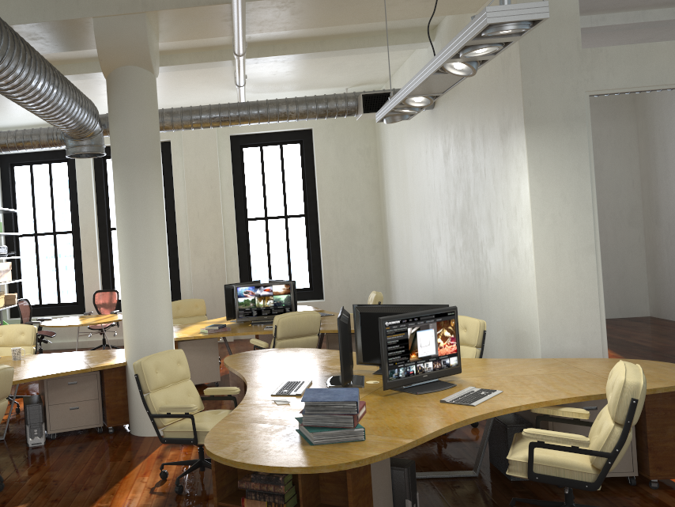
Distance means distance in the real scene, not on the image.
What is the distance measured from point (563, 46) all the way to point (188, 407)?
15.4 ft

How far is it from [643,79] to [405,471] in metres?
4.45

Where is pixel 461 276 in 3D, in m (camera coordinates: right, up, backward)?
(1.47, -0.28, -9.11)

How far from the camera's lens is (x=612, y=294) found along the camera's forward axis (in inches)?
565

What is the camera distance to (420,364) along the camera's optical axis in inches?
209

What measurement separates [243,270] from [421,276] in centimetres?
399

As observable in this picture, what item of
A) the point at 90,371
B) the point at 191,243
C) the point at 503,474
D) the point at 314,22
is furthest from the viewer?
the point at 191,243

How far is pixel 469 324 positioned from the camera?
710 centimetres

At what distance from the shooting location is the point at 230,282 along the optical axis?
1344 cm

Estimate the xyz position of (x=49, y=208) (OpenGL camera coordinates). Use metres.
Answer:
(-7.94, 1.26, -18.43)

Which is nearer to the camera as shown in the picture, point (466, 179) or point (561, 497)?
point (561, 497)

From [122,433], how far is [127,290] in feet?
4.86

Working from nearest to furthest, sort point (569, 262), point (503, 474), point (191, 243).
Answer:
point (503, 474) < point (569, 262) < point (191, 243)

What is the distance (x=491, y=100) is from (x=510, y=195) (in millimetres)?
1058

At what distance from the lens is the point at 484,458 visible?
6097 millimetres

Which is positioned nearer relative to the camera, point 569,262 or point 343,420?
point 343,420

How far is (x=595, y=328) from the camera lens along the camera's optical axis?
23.1 ft

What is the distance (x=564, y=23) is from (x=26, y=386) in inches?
314

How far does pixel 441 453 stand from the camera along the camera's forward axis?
6.23 meters

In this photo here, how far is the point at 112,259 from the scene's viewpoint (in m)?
13.4

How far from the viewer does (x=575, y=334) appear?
701 cm

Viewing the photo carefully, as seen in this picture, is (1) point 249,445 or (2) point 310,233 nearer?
(1) point 249,445

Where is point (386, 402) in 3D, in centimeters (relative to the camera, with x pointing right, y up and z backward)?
(31, -100, -490)
